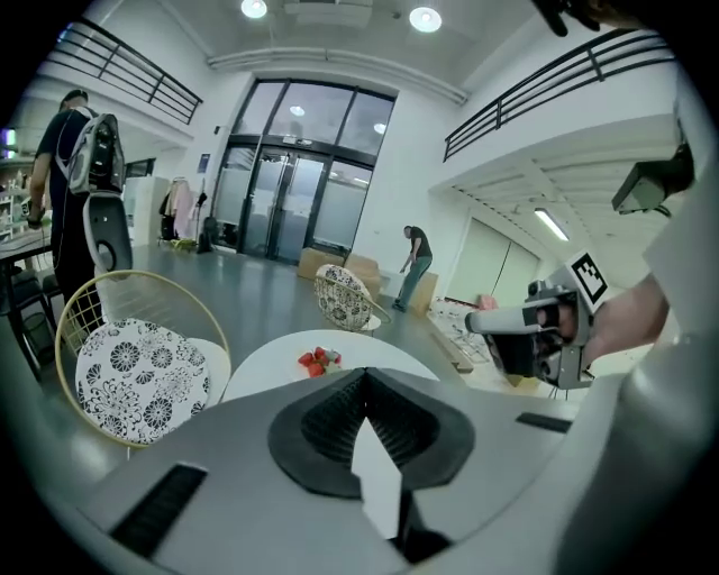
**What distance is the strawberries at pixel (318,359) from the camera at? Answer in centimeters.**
26.7 cm

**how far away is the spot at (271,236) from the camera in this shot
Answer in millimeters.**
2790 mm

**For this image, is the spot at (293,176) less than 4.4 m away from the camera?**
Yes

